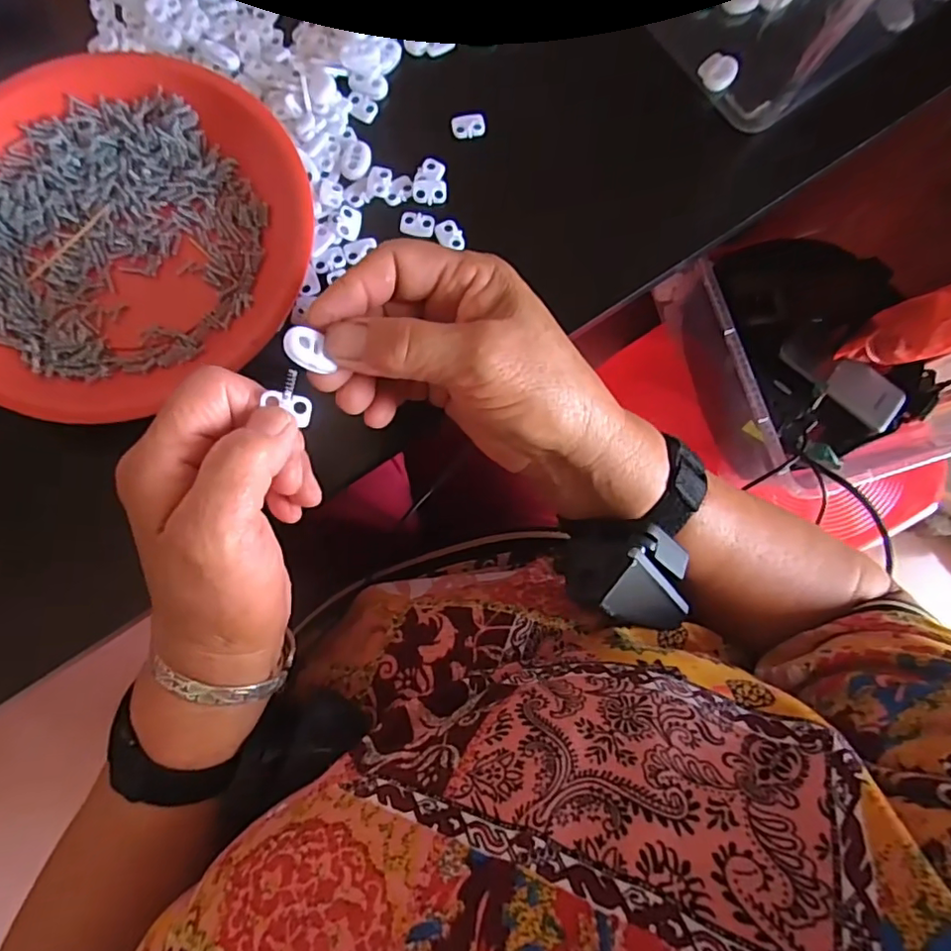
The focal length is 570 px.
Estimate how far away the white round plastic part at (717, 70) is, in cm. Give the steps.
Endpoints: (733, 56), (703, 86)
Real span ~ 2.5 cm
Apparent span = sqrt((733 - 703)**2 + (86 - 56)**2) = 42 px
Depth = focal length * real span / apparent span = 570 * 2.5 / 42 = 33.9 cm
